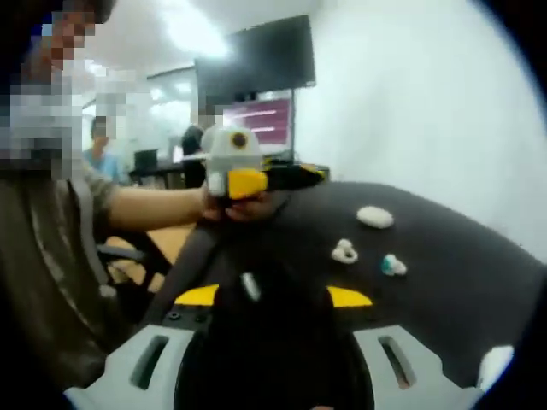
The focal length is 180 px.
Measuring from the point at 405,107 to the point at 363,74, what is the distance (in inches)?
14.47

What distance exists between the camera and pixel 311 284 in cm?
14.3

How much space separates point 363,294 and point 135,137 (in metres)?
3.363

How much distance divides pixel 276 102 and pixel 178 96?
8.132 ft

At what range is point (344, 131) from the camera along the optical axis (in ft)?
3.415

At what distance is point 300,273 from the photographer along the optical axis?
0.539ft

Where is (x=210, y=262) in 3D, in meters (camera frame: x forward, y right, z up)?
(0.179, -0.068, -0.061)

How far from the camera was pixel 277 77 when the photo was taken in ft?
1.883

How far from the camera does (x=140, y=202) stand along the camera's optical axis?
0.252m

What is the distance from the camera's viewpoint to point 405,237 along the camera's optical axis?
22.3cm

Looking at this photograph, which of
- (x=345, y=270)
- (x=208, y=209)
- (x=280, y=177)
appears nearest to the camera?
(x=345, y=270)

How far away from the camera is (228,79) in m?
0.671

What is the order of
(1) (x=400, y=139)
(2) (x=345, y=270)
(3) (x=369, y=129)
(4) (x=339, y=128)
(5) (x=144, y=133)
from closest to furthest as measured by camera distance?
1. (2) (x=345, y=270)
2. (1) (x=400, y=139)
3. (3) (x=369, y=129)
4. (4) (x=339, y=128)
5. (5) (x=144, y=133)

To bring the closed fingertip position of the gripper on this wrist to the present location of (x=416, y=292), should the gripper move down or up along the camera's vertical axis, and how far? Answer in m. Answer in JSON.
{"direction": "down", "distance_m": 0.026}

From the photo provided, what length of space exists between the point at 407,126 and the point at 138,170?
2.627m

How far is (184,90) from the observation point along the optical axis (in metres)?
2.140

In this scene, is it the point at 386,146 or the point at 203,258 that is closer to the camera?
the point at 203,258

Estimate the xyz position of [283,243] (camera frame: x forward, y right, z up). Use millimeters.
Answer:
(224, 12, -47)

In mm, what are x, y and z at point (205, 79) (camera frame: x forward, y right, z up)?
(723, -356, 660)

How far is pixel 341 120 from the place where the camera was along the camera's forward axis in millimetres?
1044

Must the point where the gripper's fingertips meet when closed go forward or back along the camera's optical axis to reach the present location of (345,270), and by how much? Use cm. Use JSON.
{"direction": "forward", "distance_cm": 3.8}

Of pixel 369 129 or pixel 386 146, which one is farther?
pixel 369 129

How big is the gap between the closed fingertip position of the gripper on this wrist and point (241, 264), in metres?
0.069

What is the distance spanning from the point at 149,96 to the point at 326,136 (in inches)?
114.76

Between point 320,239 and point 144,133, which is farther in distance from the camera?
point 144,133

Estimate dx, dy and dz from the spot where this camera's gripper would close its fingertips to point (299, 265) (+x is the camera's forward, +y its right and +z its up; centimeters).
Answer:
(5.1, 1.5, -0.6)

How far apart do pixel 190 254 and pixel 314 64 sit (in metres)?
0.697
